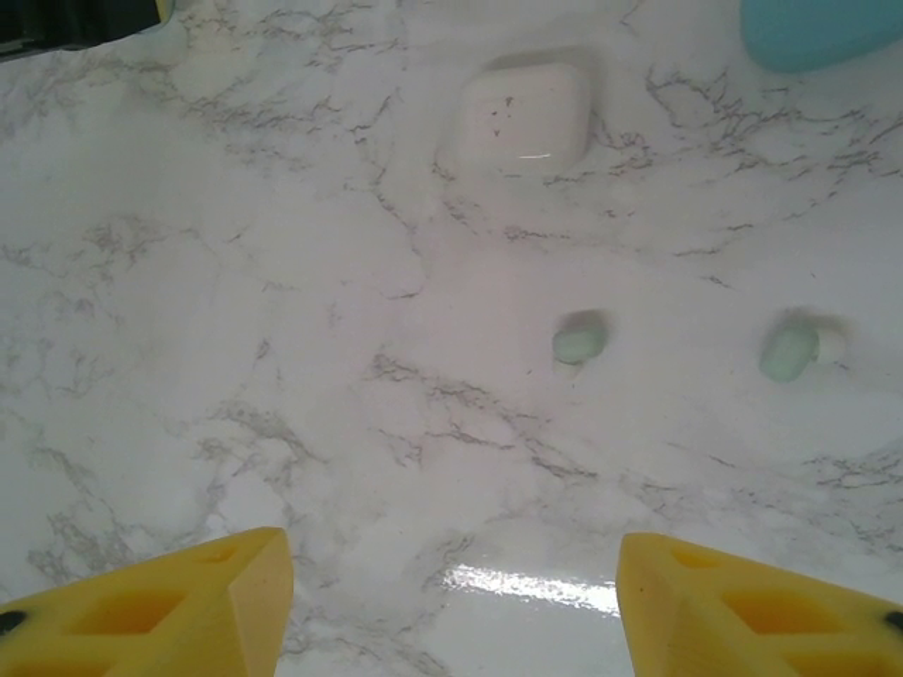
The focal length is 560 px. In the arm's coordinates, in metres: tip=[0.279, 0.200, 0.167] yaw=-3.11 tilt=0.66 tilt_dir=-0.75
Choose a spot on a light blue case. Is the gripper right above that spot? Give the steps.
Light blue case: at (792, 35)
Where the gripper would land: (637, 425)
Error right in the picture ≈ 0.054 m
Error up in the picture ≈ 0.135 m
Picture right, in the arm's axes = (cos(yaw), sin(yaw)) = (cos(-3.11), sin(-3.11)) = (-1.000, -0.032)
Picture up, in the arm's axes = (-sin(yaw), cos(yaw)) = (0.032, -1.000)
Move = error right * picture right + error up * picture up = 0.054 * (-1.000, -0.032) + 0.135 * (0.032, -1.000) = (-0.050, -0.137) m
New position = tip + move = (0.279, 0.200) + (-0.050, -0.137) = (0.229, 0.063) m
Distance to move = sqrt((-0.050)^2 + (-0.137)^2) = 0.146 m
Lined up (within 0.02 m)? 0.146 >= 0.02, so no
